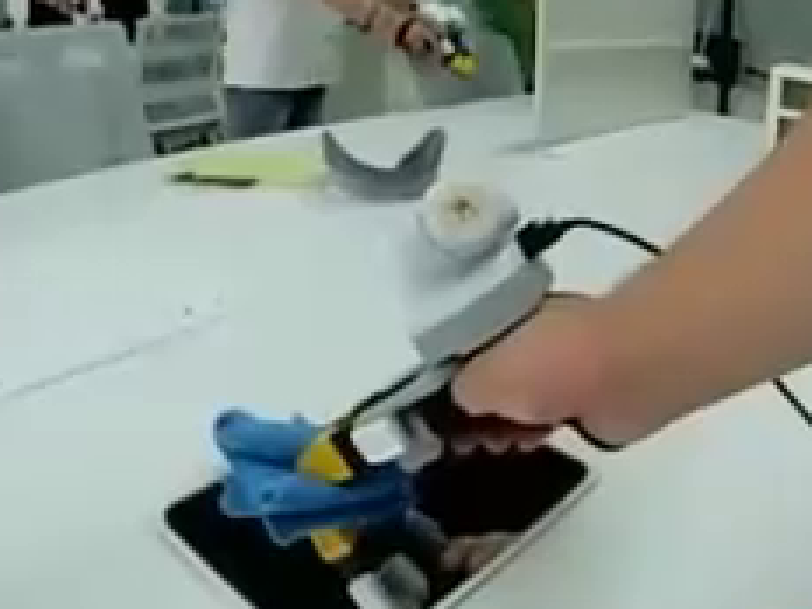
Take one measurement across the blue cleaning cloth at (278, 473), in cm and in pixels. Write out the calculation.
Physical size ≈ 11.3 cm
Edge pixels: (215, 440), (376, 524)
Size in the image = √((376 - 215)² + (524 - 440)²) = 182 px
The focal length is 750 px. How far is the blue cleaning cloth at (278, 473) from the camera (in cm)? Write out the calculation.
Depth = focal length · physical size / size in the image = 750 · 11.3 / 182 = 46.6 cm
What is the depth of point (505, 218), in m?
0.338
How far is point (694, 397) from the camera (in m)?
0.289
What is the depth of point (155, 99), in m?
3.201
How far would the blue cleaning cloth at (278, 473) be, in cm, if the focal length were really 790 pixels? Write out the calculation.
Depth = focal length · physical size / size in the image = 790 · 11.3 / 182 = 49.0 cm
